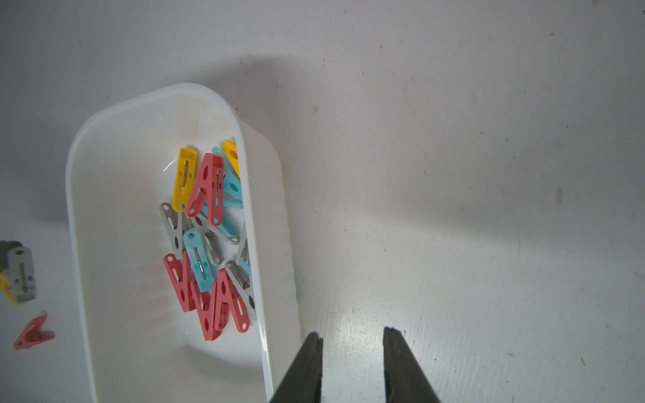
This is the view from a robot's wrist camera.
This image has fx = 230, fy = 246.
Which thirds line would the white storage box located at (x=153, y=360) have to cross the centre of the frame to reach: left or right?
Right.
Suppose a fan blew on the red clothespin located at (x=207, y=189) from the side that faces the centre of the picture. Which way would it get pushed, right or left?
Left.
If this photo were rotated 360 degrees, which side would the white storage box located at (x=153, y=360) be on, right or left?
Left.
